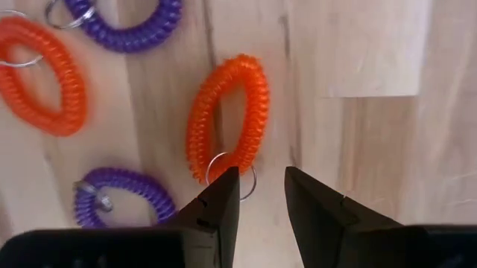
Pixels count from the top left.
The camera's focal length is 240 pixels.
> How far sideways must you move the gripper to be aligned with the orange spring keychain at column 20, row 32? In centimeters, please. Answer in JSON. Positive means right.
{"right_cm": -11}
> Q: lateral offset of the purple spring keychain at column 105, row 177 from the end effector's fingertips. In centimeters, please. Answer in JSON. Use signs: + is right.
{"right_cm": -8}
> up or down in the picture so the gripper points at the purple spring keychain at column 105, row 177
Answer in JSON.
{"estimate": "down"}
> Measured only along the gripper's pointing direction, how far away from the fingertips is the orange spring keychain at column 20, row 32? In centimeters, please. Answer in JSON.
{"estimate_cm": 2}
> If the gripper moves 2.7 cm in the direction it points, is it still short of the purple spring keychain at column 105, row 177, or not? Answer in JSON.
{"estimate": false}
